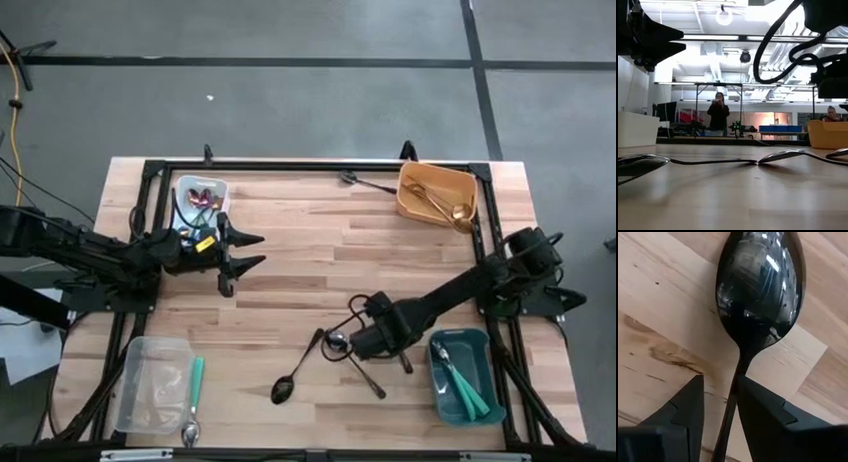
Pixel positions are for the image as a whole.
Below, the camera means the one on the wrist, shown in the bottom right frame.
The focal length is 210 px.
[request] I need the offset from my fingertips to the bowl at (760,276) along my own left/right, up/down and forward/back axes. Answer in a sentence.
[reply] Travel 12 mm right, 53 mm up and 9 mm back.
